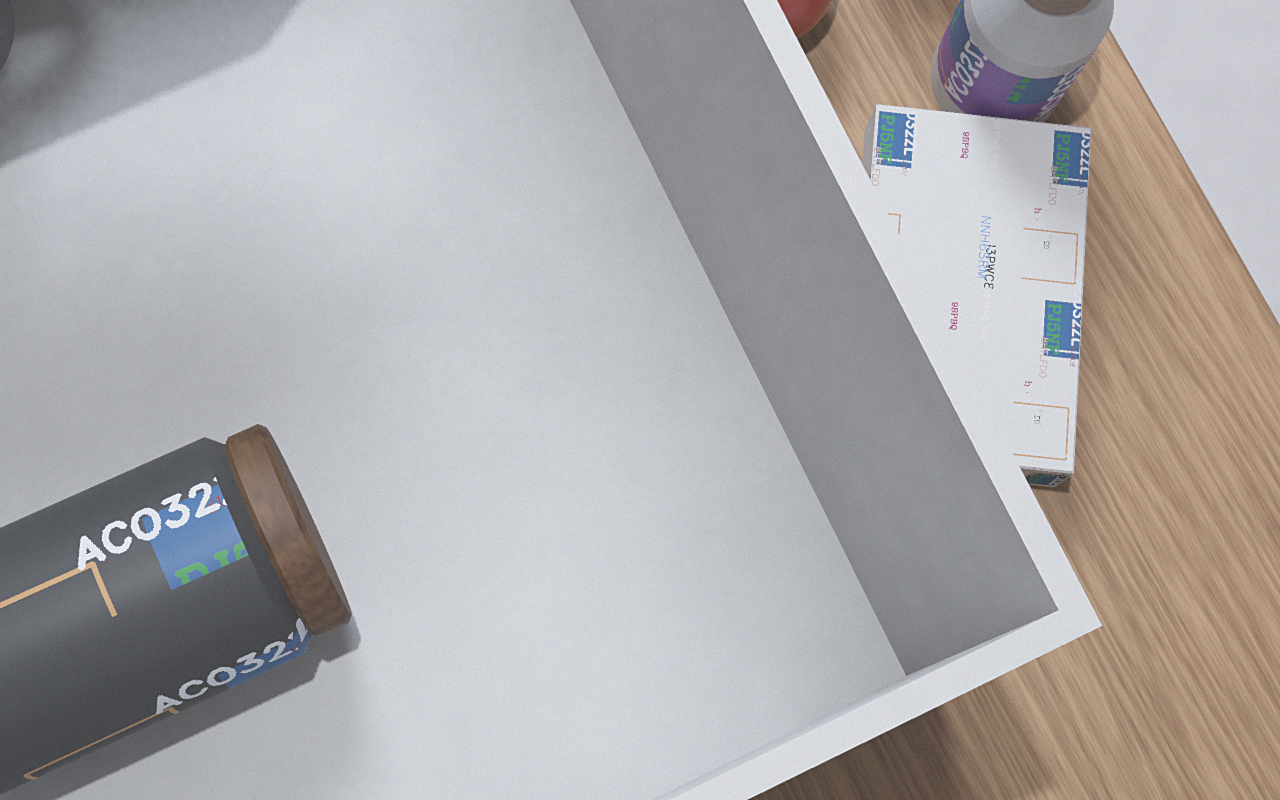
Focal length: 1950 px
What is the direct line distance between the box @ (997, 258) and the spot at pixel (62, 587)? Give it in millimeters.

In the real scene, the box @ (997, 258) and the spot at pixel (62, 587) are separated by 348 mm, point to point.

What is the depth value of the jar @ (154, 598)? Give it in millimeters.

The z-distance from the camera to the jar @ (154, 598) is 621 mm.

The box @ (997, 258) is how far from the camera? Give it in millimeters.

Measured from the camera, the box @ (997, 258) is 715 mm away.

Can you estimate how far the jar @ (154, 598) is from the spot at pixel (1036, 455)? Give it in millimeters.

Taking depth into account, the spot at pixel (1036, 455) and the jar @ (154, 598) are 311 mm apart.

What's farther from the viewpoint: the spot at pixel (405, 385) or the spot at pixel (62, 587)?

As for the spot at pixel (405, 385) and the spot at pixel (62, 587), the farther away is the spot at pixel (405, 385).

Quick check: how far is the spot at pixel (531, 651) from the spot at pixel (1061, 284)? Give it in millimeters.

The spot at pixel (531, 651) and the spot at pixel (1061, 284) sit about 235 mm from each other.

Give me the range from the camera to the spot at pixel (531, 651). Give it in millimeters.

Along the camera's viewing axis, the spot at pixel (531, 651) is 702 mm out.

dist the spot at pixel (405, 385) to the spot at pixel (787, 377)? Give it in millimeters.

The spot at pixel (405, 385) and the spot at pixel (787, 377) are 145 mm apart.

